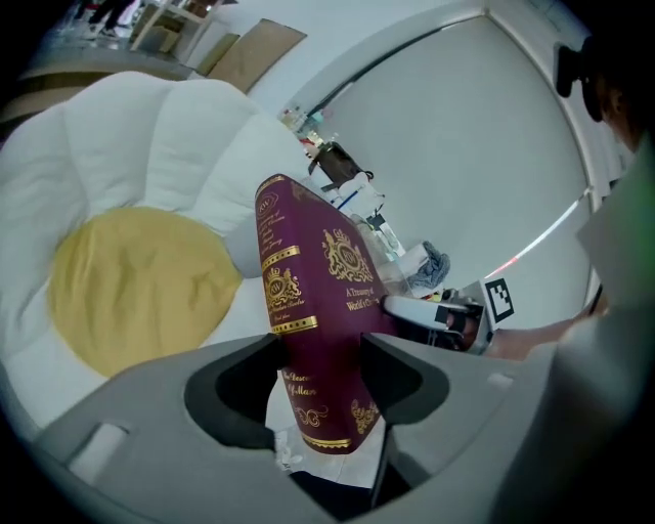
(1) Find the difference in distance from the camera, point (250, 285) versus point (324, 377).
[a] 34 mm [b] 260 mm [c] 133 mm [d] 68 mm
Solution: [b] 260 mm
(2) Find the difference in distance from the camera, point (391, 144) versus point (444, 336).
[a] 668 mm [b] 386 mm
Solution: [a] 668 mm
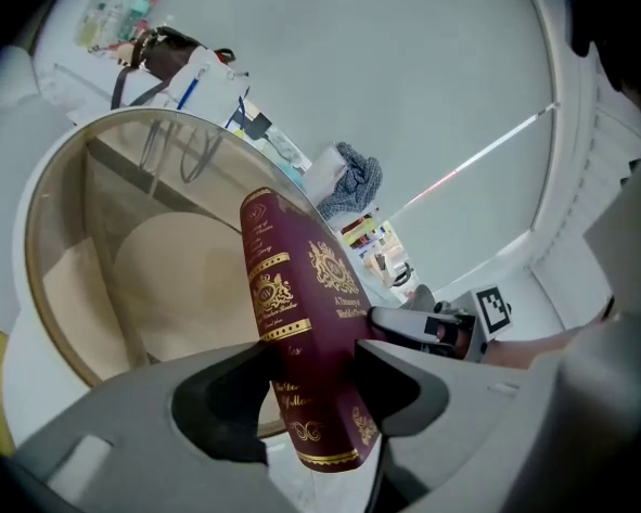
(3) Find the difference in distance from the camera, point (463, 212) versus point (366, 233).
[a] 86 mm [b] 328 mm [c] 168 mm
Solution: [c] 168 mm
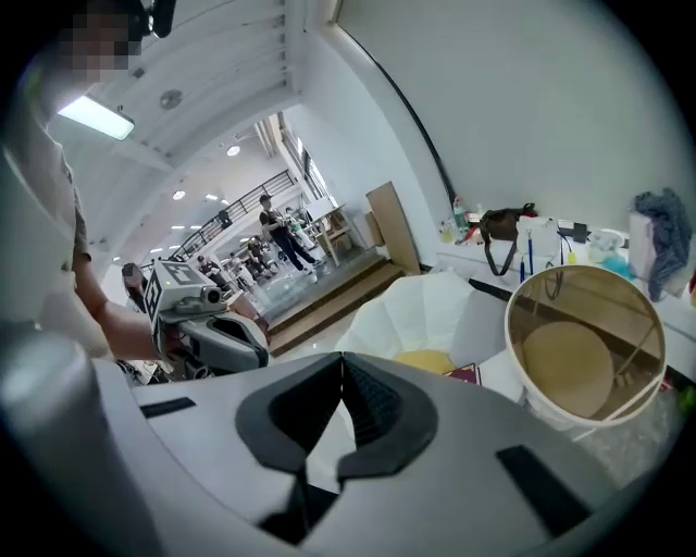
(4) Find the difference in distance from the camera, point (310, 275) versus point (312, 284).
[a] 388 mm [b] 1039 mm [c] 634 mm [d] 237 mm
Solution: [a] 388 mm
